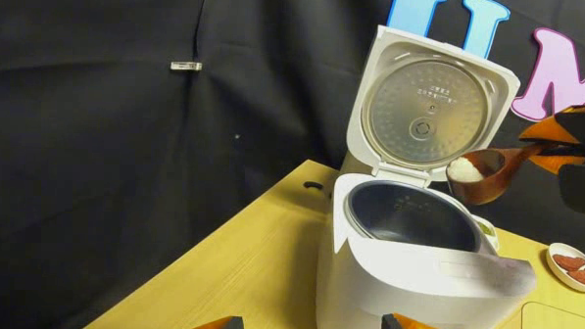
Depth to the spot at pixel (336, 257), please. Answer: 0.293 m.
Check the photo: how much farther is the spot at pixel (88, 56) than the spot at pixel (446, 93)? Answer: 0.122 m.
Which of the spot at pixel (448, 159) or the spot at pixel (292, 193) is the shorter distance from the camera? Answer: The spot at pixel (448, 159).
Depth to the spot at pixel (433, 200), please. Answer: 0.478 m.
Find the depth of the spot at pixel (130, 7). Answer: 0.574 m.
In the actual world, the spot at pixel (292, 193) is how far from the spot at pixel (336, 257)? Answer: 0.431 m.
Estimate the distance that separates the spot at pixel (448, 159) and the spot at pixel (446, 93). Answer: 0.129 m.
